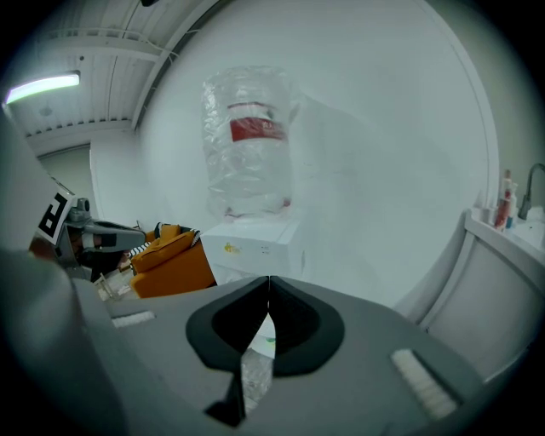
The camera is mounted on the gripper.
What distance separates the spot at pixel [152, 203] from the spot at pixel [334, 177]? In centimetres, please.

249.4cm

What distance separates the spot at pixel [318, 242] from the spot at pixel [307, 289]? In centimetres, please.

54.3cm

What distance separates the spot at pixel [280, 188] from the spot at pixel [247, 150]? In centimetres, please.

13.9cm

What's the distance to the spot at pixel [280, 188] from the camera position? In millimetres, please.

367mm

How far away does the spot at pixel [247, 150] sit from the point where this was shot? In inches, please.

12.2in

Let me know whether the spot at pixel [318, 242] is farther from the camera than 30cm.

yes

